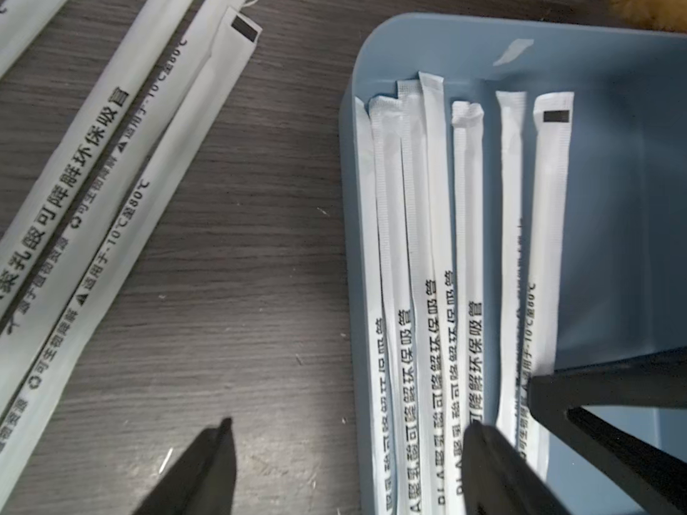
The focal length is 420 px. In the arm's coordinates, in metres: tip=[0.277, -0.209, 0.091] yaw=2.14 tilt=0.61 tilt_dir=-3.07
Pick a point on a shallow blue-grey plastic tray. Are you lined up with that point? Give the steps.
Shallow blue-grey plastic tray: at (652, 290)
Where the gripper would land if it went straight down: (279, 363)
Gap right in the image ≈ 0.191 m
Gap up in the image ≈ 0.022 m
Image right, in the arm's axes = (cos(yaw), sin(yaw)) = (cos(2.14), sin(2.14)) = (-0.539, 0.842)
Image up, in the arm's axes = (-sin(yaw), cos(yaw)) = (-0.842, -0.539)
Move = gap right · image right + gap up · image up = 0.191 · (-0.539, 0.842) + 0.022 · (-0.842, -0.539) = (-0.121, 0.149) m
Goal = tip + move = (0.277, -0.209) + (-0.121, 0.149) = (0.156, -0.060) m
Length of the move = √((-0.121)² + 0.149²) = 0.192 m
Lined up (within 0.02 m)? 0.192 ≥ 0.02, so no
